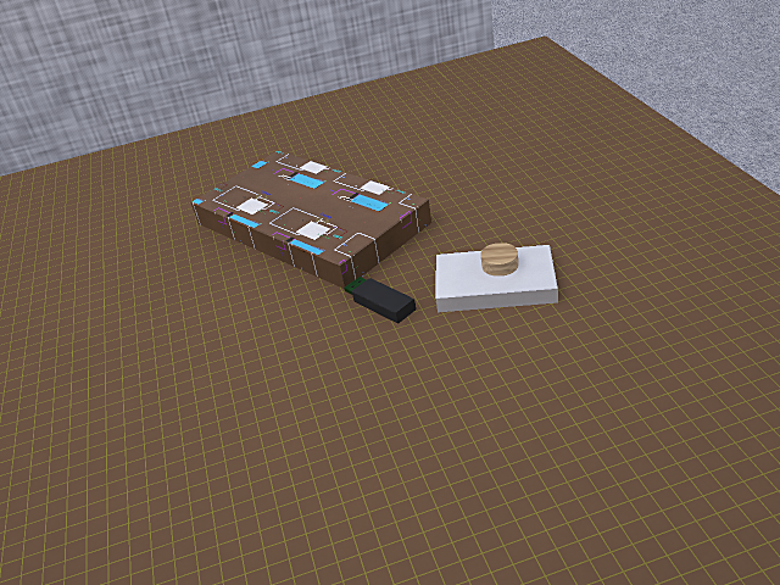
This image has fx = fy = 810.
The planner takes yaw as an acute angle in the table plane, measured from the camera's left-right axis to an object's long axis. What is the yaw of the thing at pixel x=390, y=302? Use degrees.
44 deg
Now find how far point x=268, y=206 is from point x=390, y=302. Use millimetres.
142mm
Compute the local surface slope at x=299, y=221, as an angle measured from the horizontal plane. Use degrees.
0 deg
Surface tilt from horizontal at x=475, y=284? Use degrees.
0 deg
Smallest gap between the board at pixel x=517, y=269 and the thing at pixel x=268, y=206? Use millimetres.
37mm
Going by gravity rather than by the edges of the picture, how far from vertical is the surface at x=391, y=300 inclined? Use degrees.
90 deg
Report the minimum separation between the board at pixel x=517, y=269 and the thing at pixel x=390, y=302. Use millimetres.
13mm
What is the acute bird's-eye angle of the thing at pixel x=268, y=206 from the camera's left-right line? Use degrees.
41 deg
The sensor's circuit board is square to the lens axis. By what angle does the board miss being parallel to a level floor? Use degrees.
53 deg
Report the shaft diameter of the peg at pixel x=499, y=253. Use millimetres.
22mm
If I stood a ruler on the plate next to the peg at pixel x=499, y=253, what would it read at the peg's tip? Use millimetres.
9mm
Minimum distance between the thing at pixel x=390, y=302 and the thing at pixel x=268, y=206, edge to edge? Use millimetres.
4mm
